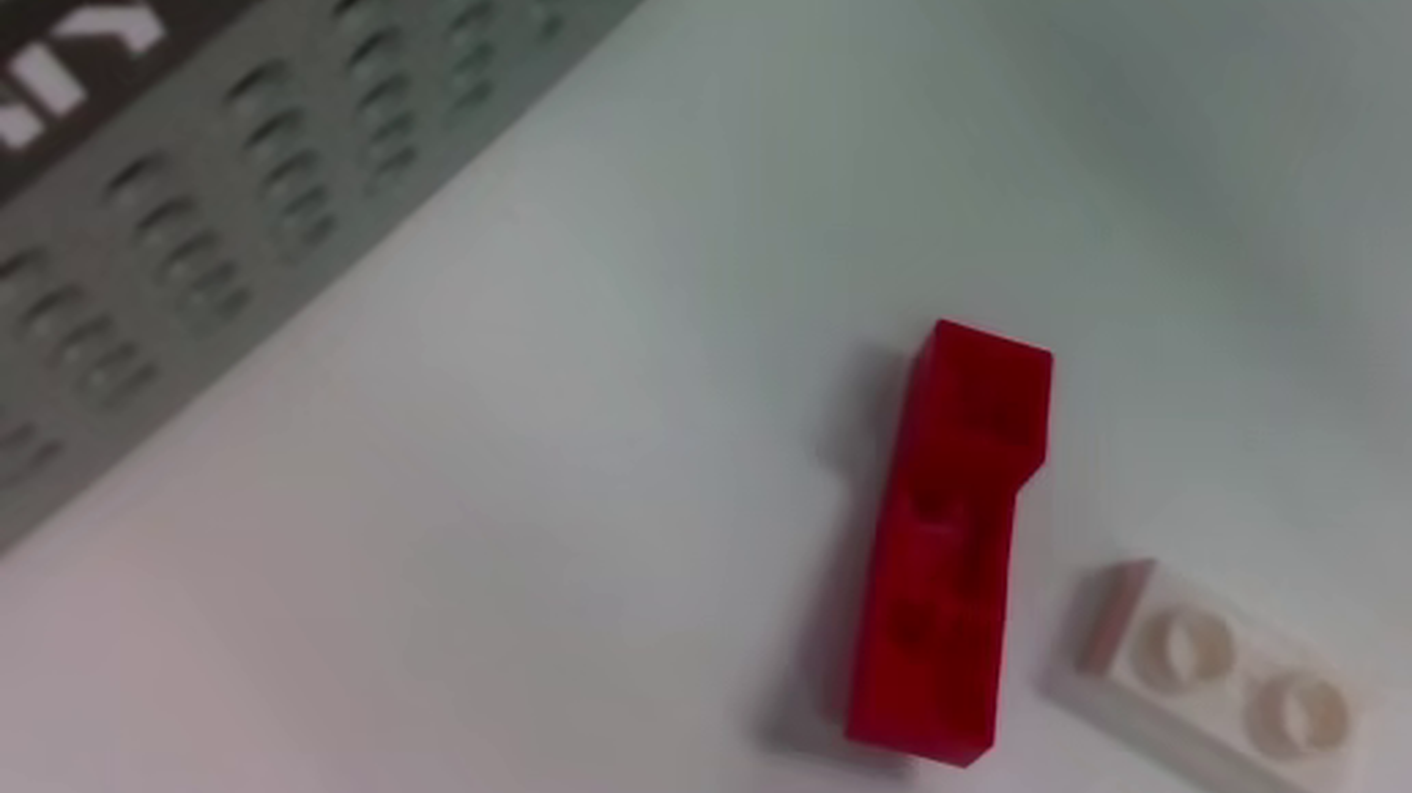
Longest side of the long red block at pixel x=970, y=444 — how long? Tell me briefly.
Around 4.9 cm long.

Longest side of the white two-stud block at pixel x=1224, y=701 — how long? Tell me briefly.
Around 3.3 cm long.

Quick check: width of the long red block at pixel x=970, y=444? Answer in a sentence.
It's about 1.6 cm across.

Teleop here, how wide is the white two-stud block at pixel x=1224, y=701 so I can set the jaws? Answer in a sentence.
I'd estimate 2.1 cm.

